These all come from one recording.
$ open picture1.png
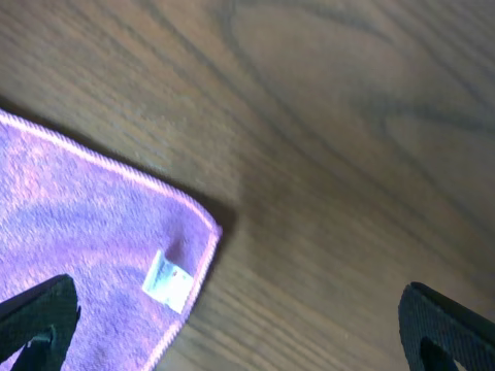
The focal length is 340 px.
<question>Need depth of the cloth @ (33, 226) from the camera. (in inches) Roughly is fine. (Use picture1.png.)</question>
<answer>7 inches</answer>
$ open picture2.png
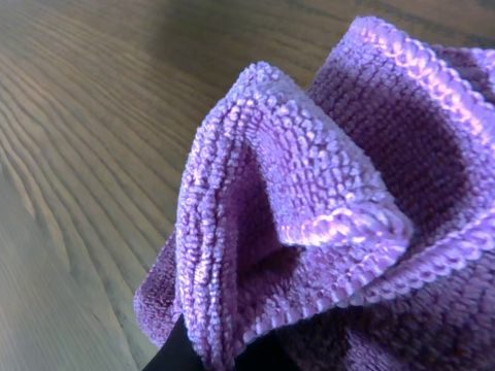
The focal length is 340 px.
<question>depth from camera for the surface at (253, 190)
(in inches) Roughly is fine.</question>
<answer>3 inches</answer>
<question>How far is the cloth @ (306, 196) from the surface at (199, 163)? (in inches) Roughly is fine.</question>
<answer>1 inch</answer>
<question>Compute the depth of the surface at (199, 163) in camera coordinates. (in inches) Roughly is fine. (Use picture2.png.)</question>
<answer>3 inches</answer>
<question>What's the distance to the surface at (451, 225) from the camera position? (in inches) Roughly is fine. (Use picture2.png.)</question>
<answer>4 inches</answer>
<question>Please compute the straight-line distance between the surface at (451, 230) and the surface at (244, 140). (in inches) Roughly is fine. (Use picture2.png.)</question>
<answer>2 inches</answer>
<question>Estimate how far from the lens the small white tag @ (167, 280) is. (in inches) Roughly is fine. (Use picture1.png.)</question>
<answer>7 inches</answer>
